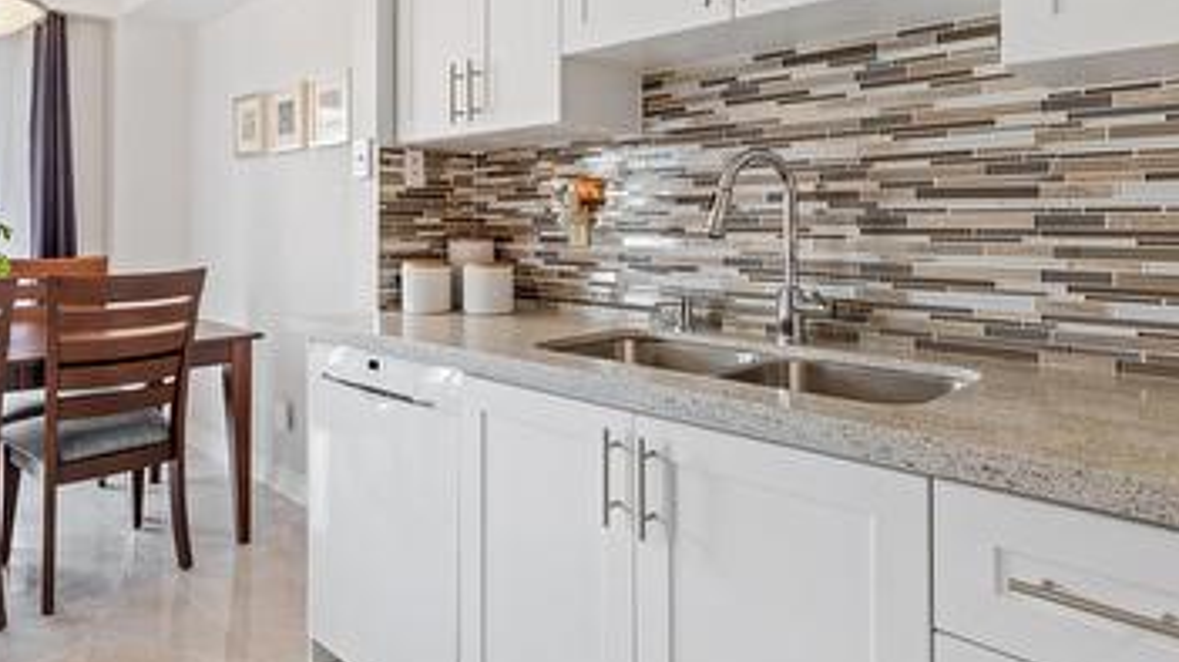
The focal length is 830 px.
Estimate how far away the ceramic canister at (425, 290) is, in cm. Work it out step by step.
Edges: (425, 259), (425, 315)
Physical size: about 14.9 cm
Apparent size = 315 - 259 = 56 px
Distance = focal length * physical size / apparent size = 830 * 14.9 / 56 = 220.8 cm
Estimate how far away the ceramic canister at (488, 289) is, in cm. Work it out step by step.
Edges: (461, 289), (515, 289)
Physical size: about 14.2 cm
Apparent size = 515 - 461 = 54 px
Distance = focal length * physical size / apparent size = 830 * 14.2 / 54 = 218.3 cm
